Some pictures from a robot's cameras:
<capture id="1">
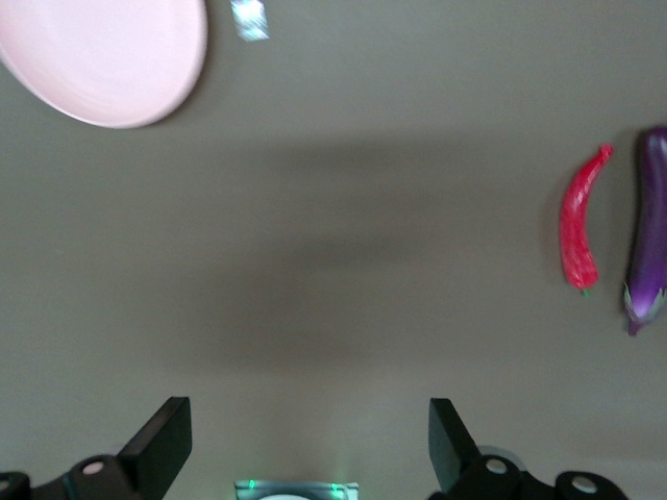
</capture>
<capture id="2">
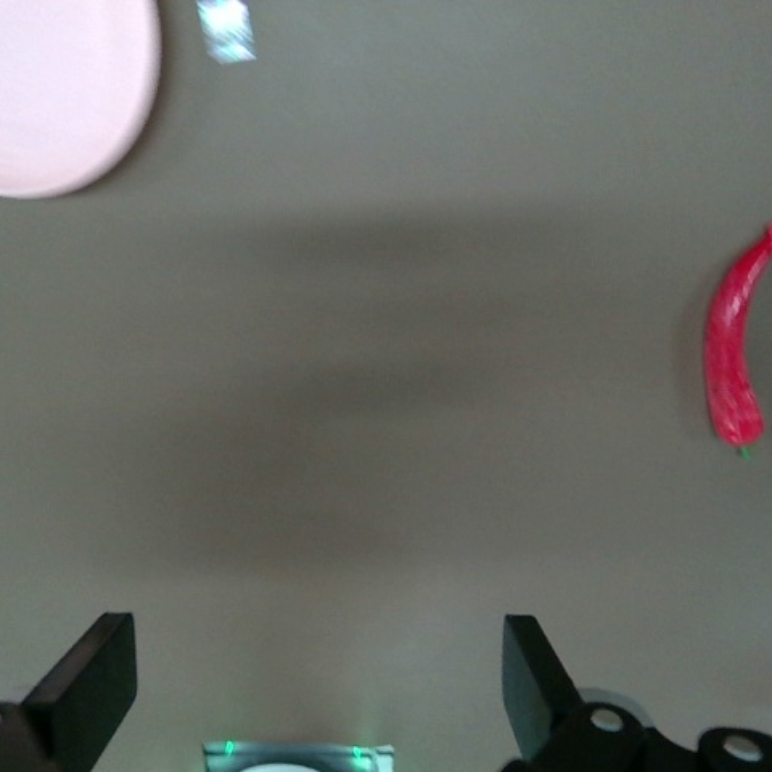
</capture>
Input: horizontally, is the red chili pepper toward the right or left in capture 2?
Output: Right.
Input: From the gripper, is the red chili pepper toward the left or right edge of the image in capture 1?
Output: Right.
